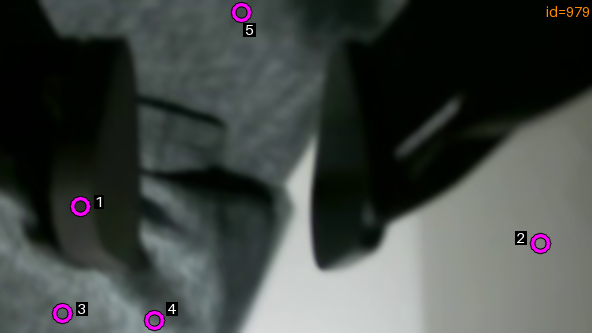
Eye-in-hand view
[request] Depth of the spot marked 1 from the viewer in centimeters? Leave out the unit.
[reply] 8.4
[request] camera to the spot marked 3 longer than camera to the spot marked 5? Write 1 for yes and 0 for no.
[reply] 1
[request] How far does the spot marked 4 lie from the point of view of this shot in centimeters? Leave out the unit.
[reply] 19.0
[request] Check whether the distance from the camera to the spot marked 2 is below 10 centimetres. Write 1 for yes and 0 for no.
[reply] 0
